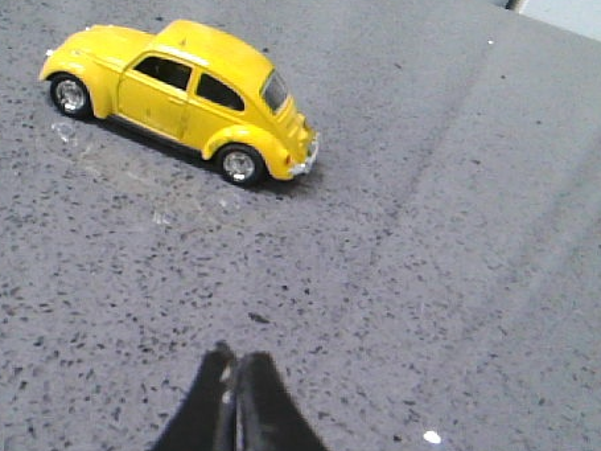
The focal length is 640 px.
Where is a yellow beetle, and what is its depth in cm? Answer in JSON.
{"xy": [190, 82], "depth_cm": 23.5}
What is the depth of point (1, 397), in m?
0.152
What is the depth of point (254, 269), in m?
0.213
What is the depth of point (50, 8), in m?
0.323
